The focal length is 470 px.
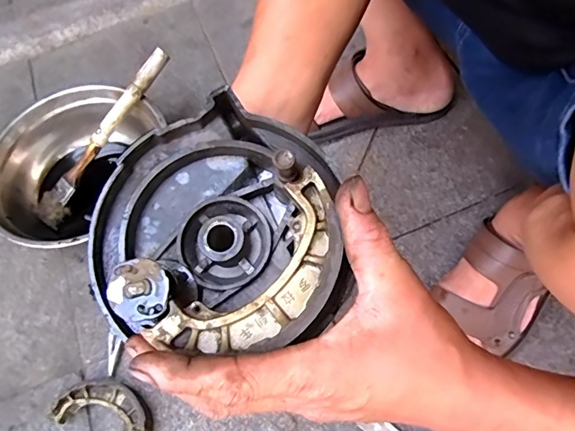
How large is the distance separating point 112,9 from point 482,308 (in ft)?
2.508

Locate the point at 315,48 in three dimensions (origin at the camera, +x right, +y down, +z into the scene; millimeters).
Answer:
(20, -117, 336)

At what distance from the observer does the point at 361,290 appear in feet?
0.741

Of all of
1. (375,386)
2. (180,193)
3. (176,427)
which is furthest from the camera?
(176,427)

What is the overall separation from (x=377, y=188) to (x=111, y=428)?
1.420 ft

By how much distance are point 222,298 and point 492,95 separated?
283mm

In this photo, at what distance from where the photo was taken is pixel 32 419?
0.524 m

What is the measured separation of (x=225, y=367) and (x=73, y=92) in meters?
0.590

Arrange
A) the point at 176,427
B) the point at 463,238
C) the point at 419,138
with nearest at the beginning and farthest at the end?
the point at 176,427 < the point at 463,238 < the point at 419,138

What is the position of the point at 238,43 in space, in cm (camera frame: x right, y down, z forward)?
(-8.2, -28.4, 78.9)

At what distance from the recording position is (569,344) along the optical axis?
0.495m

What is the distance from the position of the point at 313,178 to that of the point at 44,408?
47.8cm

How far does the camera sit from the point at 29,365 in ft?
1.828

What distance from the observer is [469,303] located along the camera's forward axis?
477 millimetres

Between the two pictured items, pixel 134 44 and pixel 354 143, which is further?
pixel 134 44

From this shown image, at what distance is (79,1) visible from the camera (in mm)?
837

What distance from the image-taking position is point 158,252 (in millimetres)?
277

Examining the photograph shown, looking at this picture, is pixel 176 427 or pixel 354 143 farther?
pixel 354 143

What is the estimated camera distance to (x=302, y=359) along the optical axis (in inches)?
8.28

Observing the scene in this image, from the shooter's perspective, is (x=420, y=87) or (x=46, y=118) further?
(x=46, y=118)

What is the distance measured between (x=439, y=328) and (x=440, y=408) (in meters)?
0.040

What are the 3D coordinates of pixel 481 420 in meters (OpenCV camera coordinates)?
(0.094, 0.099, 0.222)

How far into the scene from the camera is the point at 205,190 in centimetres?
28.6
